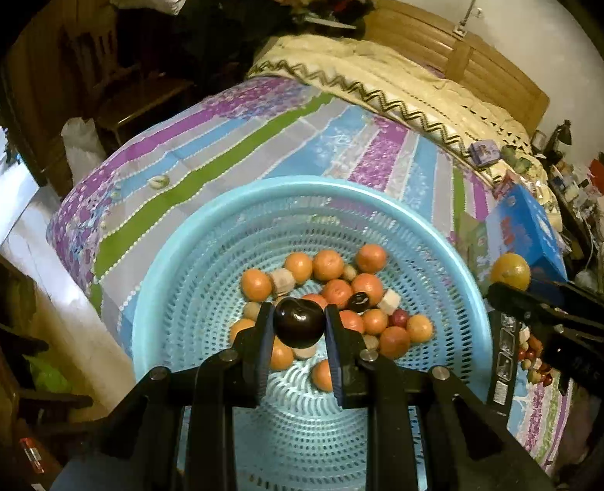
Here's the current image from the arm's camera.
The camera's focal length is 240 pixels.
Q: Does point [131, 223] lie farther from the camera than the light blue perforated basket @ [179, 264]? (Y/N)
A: Y.
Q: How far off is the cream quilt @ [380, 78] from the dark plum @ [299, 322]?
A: Roughly 903 mm.
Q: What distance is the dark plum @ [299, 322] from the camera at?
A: Approximately 108 mm.
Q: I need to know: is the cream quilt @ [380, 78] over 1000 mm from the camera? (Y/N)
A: N.
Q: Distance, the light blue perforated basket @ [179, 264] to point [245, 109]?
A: roughly 497 mm
